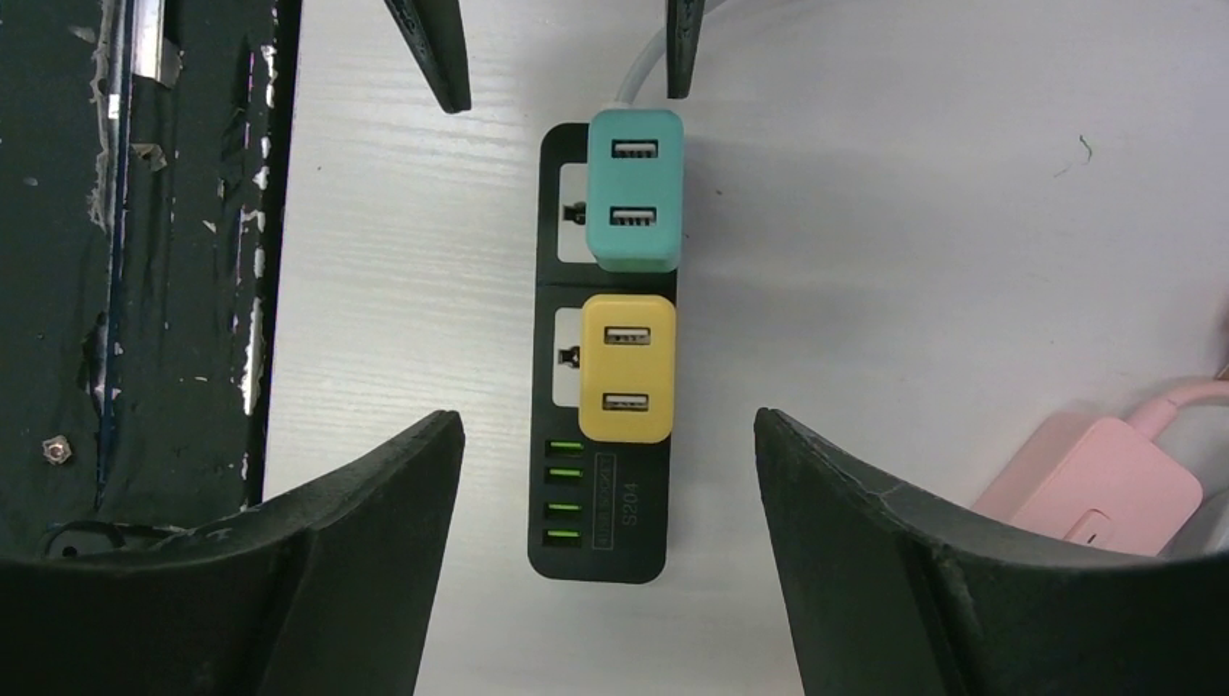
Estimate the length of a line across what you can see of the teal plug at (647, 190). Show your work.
True size ≈ 2.5 cm
Endpoints: (588, 189), (682, 191)
Size in pixels = √((682 - 588)² + (191 - 189)²) = 94 px
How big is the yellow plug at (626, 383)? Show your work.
True size ≈ 4.0 cm
Endpoints: (625, 441), (629, 294)
Size in pixels = √((629 - 625)² + (441 - 294)²) = 147 px
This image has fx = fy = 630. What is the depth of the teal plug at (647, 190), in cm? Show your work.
Depth = focal length × true size / size in pixels = 630 × 2.5 / 94 = 16.8 cm
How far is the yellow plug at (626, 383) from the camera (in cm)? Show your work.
Depth = focal length × true size / size in pixels = 630 × 4.0 / 147 = 17.1 cm
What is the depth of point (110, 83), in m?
0.250
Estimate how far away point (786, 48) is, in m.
0.237
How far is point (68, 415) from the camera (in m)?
0.254
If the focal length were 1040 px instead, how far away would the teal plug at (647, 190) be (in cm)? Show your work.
Depth = focal length × true size / size in pixels = 1040 × 2.5 / 94 = 27.7 cm
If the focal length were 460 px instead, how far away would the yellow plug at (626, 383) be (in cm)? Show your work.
Depth = focal length × true size / size in pixels = 460 × 4.0 / 147 = 12.5 cm
